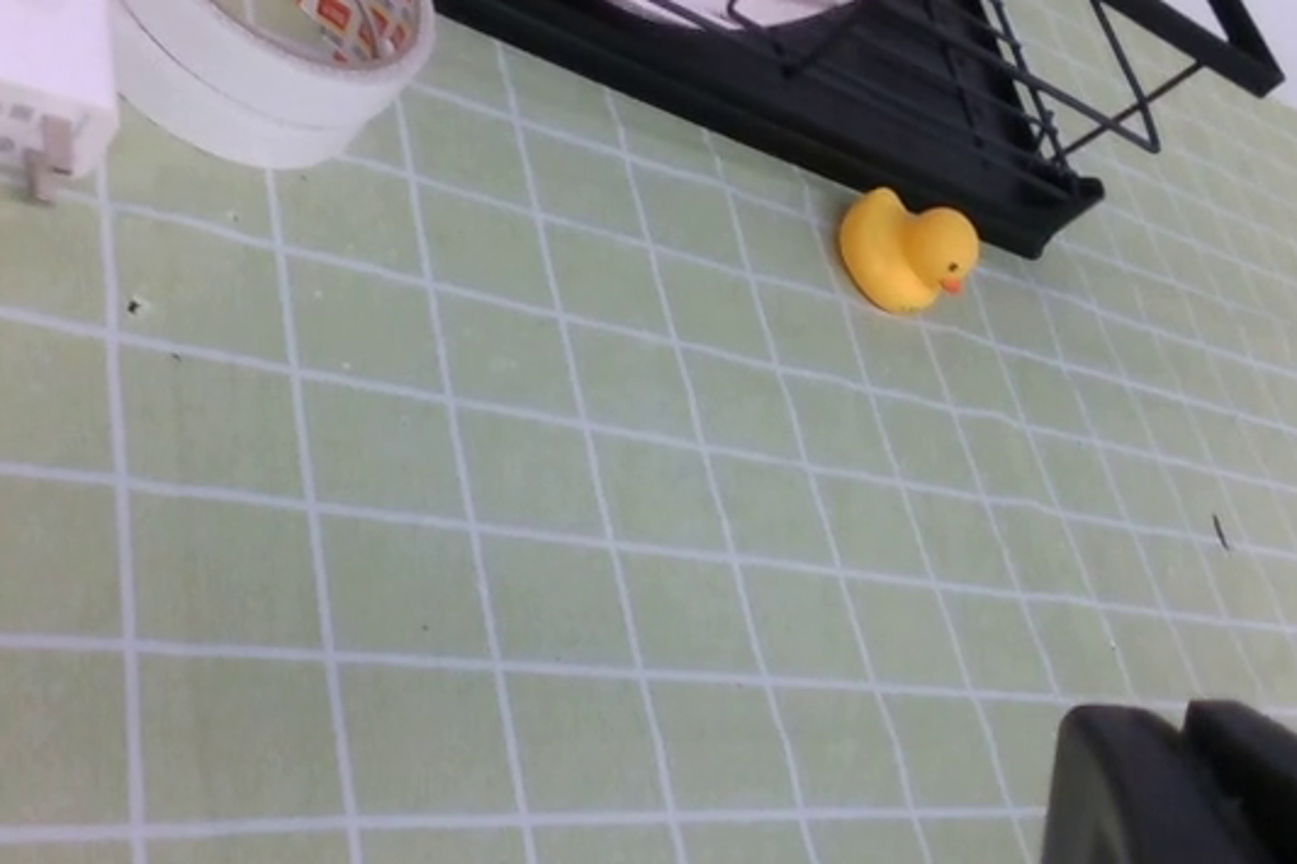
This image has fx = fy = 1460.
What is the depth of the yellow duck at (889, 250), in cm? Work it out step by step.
Physical size ≈ 5.2 cm
Opposite edges: (838, 233), (967, 276)
Size in pixels = √((967 − 838)² + (276 − 233)²) = 136 px
Depth = focal length × physical size / size in pixels = 1460 × 5.2 / 136 = 55.8 cm
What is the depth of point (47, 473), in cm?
32.0
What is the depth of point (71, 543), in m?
0.316
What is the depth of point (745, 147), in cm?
57.9
